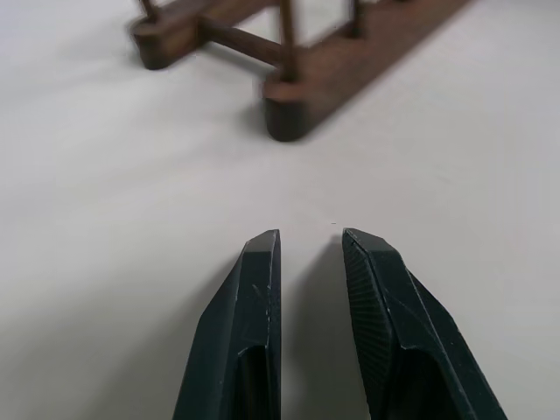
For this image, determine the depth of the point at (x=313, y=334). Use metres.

Roughly 0.089 metres.

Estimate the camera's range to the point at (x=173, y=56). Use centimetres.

Roughly 18.1 centimetres.

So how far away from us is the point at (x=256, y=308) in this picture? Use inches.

Roughly 2.6 inches.

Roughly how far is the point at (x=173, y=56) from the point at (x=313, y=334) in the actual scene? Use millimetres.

Roughly 160 millimetres.

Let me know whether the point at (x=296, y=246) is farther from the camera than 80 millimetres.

Yes.

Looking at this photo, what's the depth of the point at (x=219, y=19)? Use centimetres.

Roughly 18.8 centimetres.

